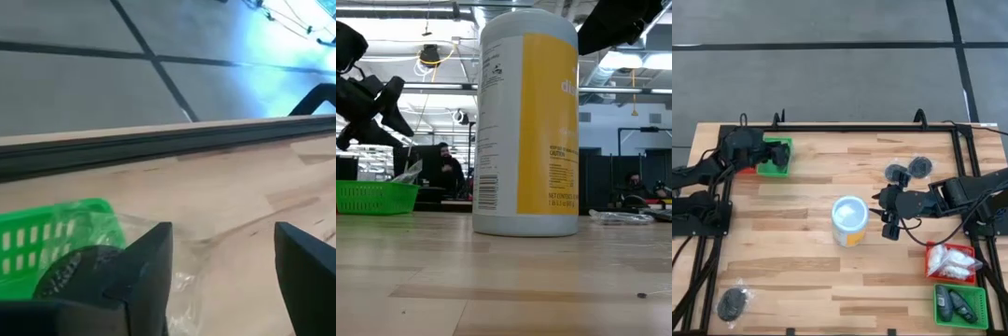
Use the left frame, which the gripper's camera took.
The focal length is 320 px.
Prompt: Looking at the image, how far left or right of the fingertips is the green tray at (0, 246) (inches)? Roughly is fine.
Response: 5 inches left

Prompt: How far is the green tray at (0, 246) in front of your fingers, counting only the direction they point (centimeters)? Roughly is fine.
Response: roughly 6 centimeters

